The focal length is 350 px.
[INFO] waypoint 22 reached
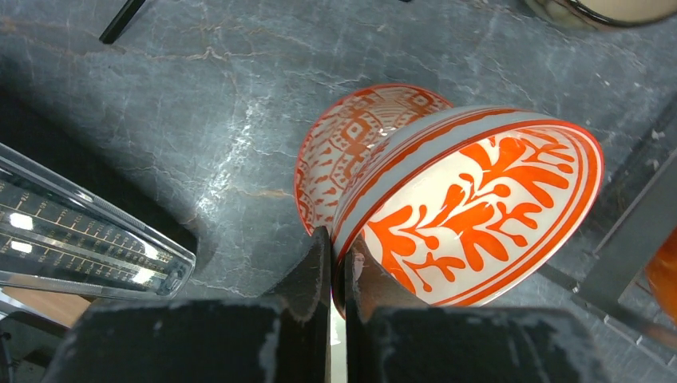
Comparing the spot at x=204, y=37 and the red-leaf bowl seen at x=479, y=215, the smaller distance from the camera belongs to the red-leaf bowl seen at x=479, y=215.
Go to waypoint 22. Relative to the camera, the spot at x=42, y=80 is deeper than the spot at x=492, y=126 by 0.12 meters.
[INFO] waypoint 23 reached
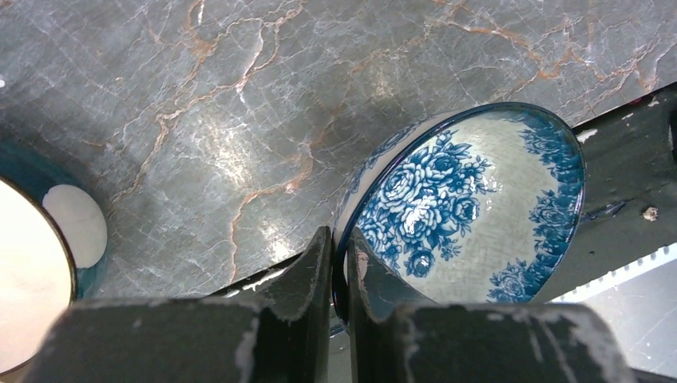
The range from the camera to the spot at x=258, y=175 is 0.21 meters.
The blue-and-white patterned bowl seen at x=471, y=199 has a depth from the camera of 0.18 meters.
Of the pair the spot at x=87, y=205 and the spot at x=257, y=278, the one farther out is the spot at x=257, y=278.
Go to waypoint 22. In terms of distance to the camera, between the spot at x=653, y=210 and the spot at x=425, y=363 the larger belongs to the spot at x=653, y=210.
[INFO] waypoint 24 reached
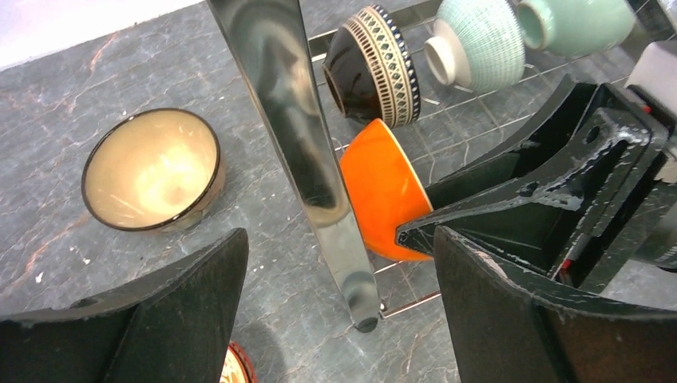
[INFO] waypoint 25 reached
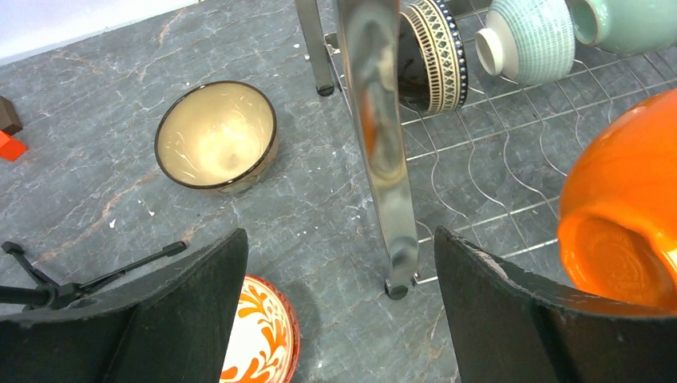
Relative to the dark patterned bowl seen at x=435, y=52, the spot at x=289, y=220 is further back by 0.09 meters.
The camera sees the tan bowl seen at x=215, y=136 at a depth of 0.40 meters.
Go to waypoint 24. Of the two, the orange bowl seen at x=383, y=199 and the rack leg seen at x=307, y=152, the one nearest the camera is the rack leg.
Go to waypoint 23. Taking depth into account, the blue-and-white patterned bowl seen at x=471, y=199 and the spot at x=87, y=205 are 0.19 meters apart.
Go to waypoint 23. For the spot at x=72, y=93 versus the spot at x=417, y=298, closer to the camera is the spot at x=417, y=298.
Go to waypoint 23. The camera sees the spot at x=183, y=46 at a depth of 0.19 meters.
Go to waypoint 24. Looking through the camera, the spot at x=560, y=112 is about 0.17 meters away.
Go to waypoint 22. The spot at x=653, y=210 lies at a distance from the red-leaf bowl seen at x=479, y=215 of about 0.15 meters.
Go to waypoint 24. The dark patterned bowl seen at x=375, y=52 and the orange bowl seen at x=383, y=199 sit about 0.12 meters from each other.
